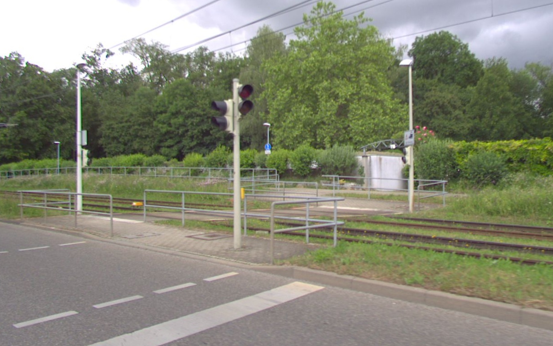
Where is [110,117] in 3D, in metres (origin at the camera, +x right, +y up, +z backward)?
(-27.44, 8.98, -77.31)

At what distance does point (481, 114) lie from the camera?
63.2 m

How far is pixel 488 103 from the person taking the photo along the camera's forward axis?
212 ft

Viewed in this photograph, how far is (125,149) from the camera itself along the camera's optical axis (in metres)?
76.4

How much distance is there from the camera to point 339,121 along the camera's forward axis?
47.4 m

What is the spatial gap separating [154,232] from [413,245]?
6478 millimetres

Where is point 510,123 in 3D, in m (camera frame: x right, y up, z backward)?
(34.08, 6.95, -63.43)

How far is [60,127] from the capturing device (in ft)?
241

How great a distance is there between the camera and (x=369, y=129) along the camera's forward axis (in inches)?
1766

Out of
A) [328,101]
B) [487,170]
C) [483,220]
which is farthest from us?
[328,101]

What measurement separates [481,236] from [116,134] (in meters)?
71.7

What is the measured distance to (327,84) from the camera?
46309 mm

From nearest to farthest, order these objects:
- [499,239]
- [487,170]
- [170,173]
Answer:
[499,239] → [487,170] → [170,173]

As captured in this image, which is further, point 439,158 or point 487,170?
point 439,158

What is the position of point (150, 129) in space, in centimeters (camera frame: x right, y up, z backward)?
(-1965, 669, -7258)

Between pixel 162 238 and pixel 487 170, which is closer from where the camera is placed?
pixel 162 238

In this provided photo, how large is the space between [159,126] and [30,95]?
59.3ft

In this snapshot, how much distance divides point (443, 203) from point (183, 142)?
5770 centimetres

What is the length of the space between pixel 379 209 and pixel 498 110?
55287 mm

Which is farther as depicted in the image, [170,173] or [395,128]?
[395,128]

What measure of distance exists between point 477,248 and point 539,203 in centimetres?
566

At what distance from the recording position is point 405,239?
1018 cm

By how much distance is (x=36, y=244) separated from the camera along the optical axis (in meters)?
10.7
